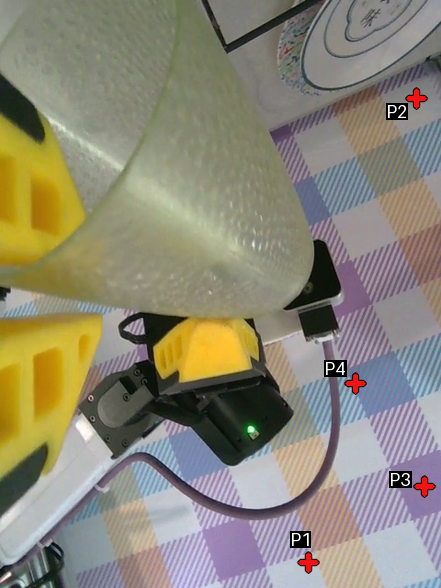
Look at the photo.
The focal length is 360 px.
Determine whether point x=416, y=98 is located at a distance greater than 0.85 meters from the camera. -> no
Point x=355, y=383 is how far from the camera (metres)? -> I'd say 0.632 meters.
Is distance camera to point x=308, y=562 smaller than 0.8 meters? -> yes
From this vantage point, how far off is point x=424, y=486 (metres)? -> It's 0.598 meters away.
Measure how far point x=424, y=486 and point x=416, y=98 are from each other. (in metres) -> They're about 0.685 meters apart.
